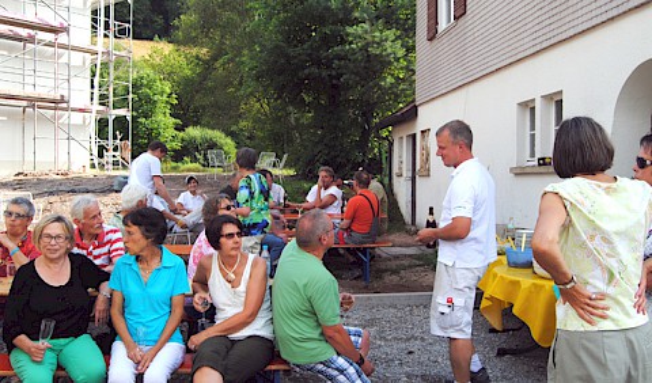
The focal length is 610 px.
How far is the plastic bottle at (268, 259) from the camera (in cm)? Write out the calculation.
Endpoints: (264, 245), (268, 277)
Physical size ≈ 31.5 cm
Apparent size = √((268 - 264)² + (277 - 245)²) = 32 px
Depth = focal length × physical size / apparent size = 610 × 31.5 / 32 = 600.5 cm
